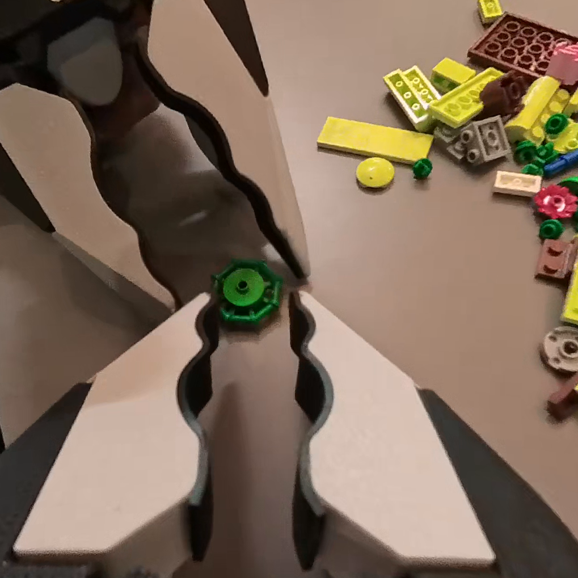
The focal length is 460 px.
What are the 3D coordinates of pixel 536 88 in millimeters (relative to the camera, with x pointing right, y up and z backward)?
(103, 82, -212)

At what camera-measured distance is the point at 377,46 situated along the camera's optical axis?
0.25 m

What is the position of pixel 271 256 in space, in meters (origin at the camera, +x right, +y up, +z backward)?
(-0.008, 0.012, -0.192)

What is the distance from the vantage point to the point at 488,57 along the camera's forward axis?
0.761 ft

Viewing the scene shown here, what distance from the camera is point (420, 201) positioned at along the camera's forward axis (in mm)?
199

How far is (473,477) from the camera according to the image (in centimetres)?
7.4

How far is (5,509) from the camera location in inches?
2.47

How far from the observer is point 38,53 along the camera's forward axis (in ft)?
0.45

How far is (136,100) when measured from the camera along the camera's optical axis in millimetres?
189

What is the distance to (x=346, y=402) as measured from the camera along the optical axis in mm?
89

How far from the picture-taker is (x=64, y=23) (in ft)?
0.47
